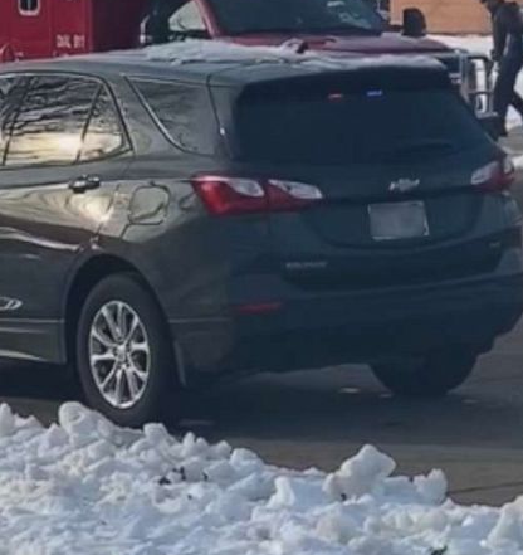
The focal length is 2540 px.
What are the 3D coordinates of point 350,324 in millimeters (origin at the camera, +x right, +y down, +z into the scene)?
(381, 199, 10956)

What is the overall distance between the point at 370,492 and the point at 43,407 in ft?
10.9

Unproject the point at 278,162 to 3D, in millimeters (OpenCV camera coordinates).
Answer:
(74, -494, 10957)

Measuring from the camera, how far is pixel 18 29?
80.4ft

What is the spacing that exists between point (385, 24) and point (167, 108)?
42.6ft

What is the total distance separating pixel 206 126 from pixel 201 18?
1196 cm

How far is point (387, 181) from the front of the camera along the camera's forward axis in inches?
437

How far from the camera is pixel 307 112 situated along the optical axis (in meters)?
11.1

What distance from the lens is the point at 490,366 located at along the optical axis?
1289 centimetres

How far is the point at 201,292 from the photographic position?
10.8 m

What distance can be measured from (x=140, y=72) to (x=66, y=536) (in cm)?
346

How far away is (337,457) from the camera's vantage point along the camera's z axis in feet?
34.5

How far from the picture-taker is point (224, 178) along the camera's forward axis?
35.5 ft

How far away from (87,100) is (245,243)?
1.28 metres

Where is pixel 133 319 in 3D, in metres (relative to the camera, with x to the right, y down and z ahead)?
(-0.56, 0.18, 11.13)

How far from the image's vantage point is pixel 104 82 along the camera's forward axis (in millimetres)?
11562

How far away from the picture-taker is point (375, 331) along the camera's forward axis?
11.1 meters

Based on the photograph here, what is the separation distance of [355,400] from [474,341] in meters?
0.75
